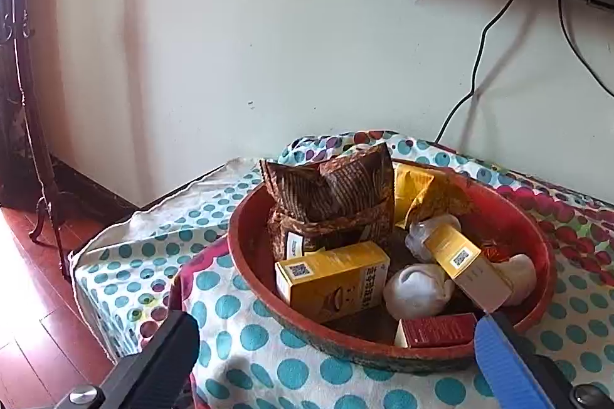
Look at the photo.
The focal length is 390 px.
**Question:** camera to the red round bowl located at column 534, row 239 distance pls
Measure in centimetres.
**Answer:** roughly 38 cm

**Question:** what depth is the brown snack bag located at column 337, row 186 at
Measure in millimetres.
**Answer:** roughly 317 mm

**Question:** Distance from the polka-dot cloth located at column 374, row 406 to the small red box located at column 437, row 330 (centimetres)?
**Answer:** roughly 7 cm

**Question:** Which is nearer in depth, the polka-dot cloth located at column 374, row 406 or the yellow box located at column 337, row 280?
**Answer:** the polka-dot cloth

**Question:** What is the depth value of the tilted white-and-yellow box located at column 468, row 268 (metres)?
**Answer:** roughly 0.27 m

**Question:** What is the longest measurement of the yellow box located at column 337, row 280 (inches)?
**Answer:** roughly 3 in

